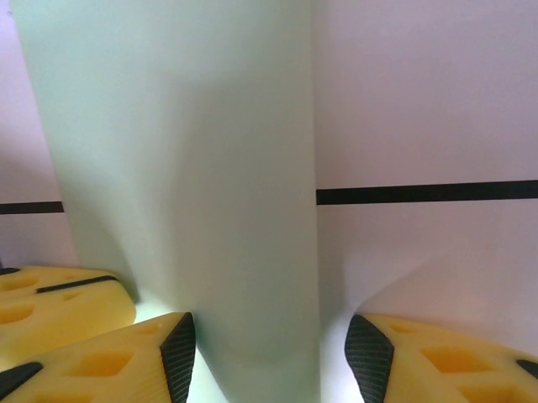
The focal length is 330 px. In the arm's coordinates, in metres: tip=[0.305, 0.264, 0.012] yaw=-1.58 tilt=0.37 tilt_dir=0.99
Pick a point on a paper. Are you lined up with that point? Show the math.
Paper: at (185, 169)
Where the gripper would land: (278, 323)
Gap right in the picture ≈ -0.025 m
Gap up in the picture ≈ 0.045 m
Picture right, in the arm's axes = (cos(yaw), sin(yaw)) = (cos(-1.58), sin(-1.58)) = (-0.009, -1.000)
Picture up, in the arm's axes = (-sin(yaw), cos(yaw)) = (1.000, -0.009)
Move = gap right * picture right + gap up * picture up = -0.025 * (-0.009, -1.000) + 0.045 * (1.000, -0.009) = (0.045, 0.025) m
Target = tip + move = (0.305, 0.264) + (0.045, 0.025) = (0.350, 0.289) m
Length of the move = sqrt(0.045^2 + 0.025^2) = 0.051 m
Lined up (within 0.02 m)? 0.051 >= 0.02, so no
